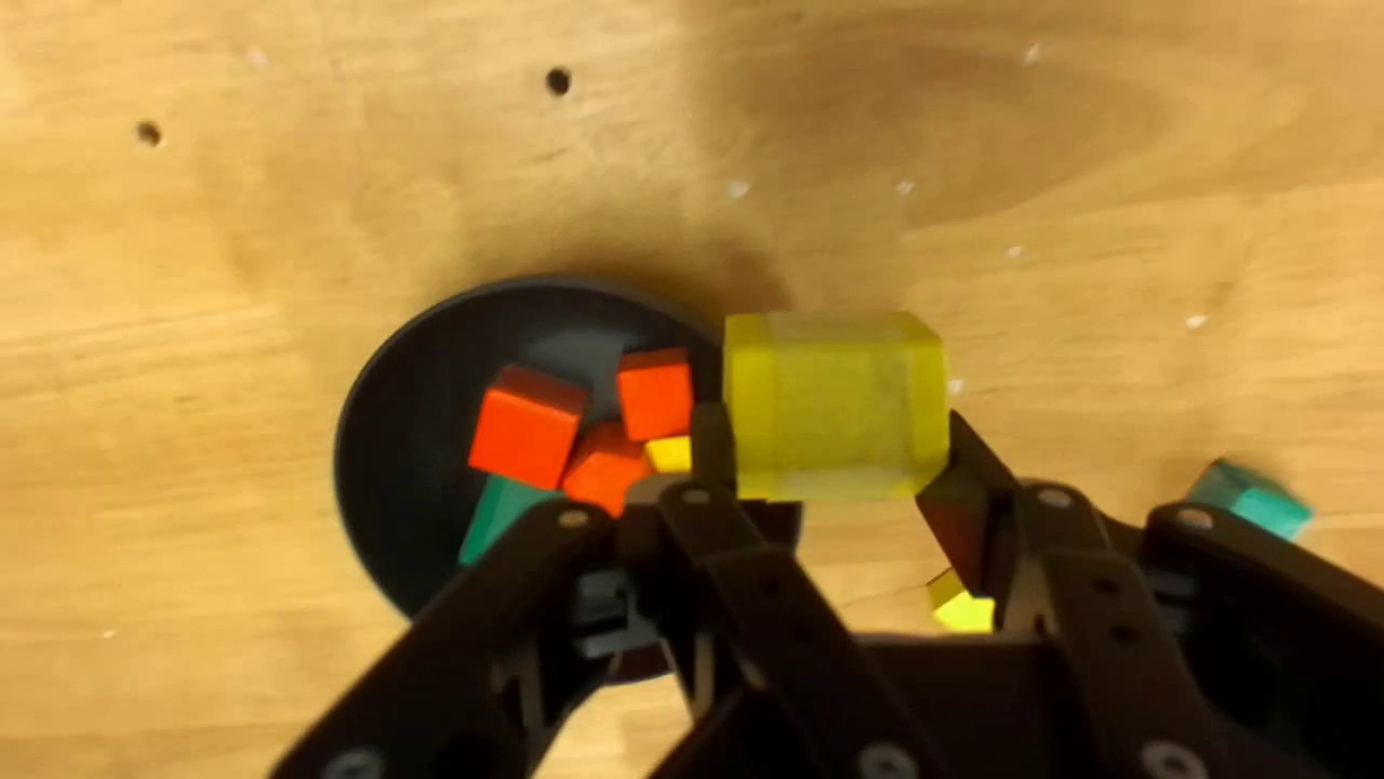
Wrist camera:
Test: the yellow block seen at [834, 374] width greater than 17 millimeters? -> Yes
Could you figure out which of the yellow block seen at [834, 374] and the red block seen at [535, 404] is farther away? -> The red block is further away.
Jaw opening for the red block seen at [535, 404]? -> 38 millimeters wide.
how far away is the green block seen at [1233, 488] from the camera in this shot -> Depth: 330 millimeters.
